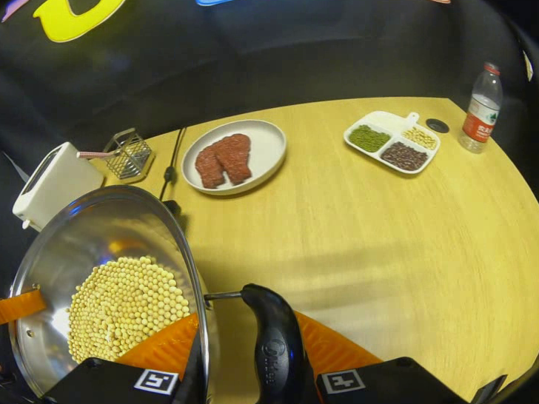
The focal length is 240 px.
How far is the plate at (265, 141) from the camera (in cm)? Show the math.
Physical size ~ 21.0 cm
Edge pixels: (183, 176), (286, 139)
Apparent size = sqrt((286 - 183)**2 + (176 - 139)**2) = 109 px
Depth = focal length * physical size / apparent size = 240 * 21.0 / 109 = 46.2 cm
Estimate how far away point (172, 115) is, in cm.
57.1
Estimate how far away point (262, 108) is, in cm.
55.4
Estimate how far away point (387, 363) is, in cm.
6.0
